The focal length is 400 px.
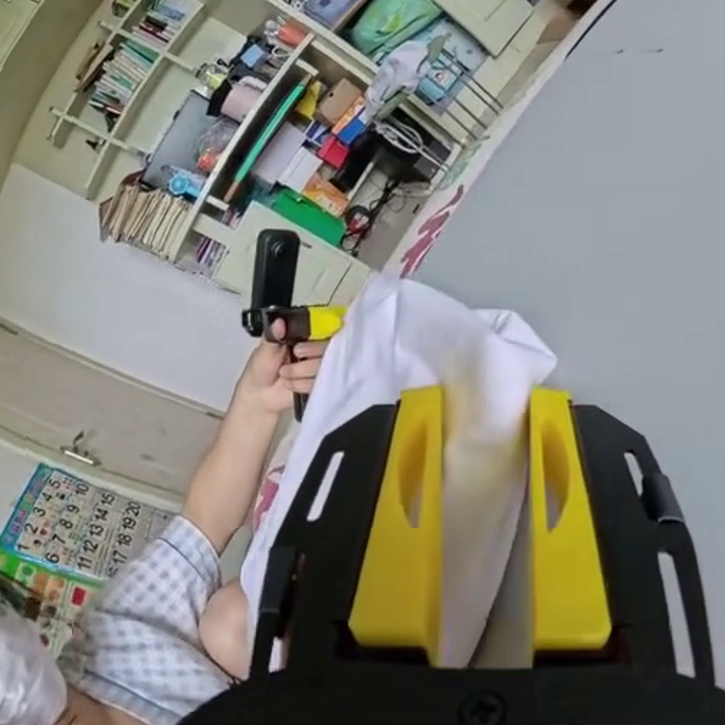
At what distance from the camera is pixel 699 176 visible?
0.446 feet

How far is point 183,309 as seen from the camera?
2.726 m

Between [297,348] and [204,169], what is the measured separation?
6.803 feet

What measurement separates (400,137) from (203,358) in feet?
6.678

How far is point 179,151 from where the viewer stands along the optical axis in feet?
7.090

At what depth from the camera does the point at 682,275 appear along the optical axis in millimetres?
130

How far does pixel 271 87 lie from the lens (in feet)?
5.887

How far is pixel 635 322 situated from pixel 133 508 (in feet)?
7.753

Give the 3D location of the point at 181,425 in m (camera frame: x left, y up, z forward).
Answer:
(1.265, -0.395, 2.744)

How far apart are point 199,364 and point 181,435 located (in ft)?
1.676

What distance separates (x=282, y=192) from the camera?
2266 millimetres

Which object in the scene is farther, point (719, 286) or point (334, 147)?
point (334, 147)

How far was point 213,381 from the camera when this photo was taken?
2.971 m

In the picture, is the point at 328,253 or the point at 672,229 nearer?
the point at 672,229

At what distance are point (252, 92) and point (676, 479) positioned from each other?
2339 mm

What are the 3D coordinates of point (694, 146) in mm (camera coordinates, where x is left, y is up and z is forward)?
(-157, 119, 144)

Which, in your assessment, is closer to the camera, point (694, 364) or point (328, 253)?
point (694, 364)

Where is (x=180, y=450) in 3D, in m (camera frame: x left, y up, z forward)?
(1.189, -0.525, 2.523)

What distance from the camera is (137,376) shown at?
2.816m

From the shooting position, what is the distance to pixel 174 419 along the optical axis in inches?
108.25

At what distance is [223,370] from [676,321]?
3056 millimetres
